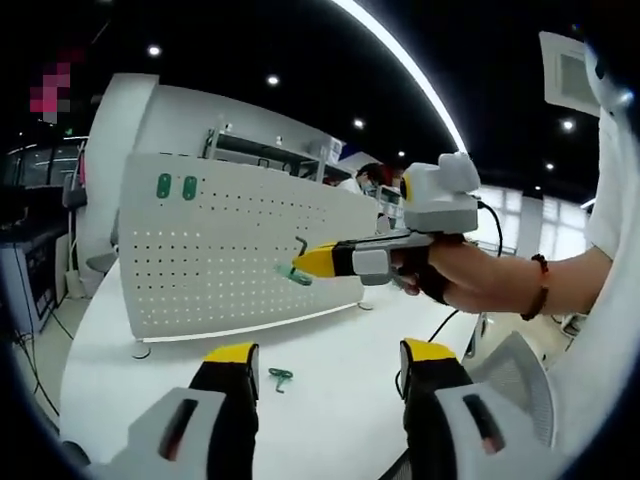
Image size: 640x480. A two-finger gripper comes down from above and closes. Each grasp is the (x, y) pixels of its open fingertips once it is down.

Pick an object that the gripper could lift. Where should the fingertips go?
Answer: [[257, 372], [303, 379]]

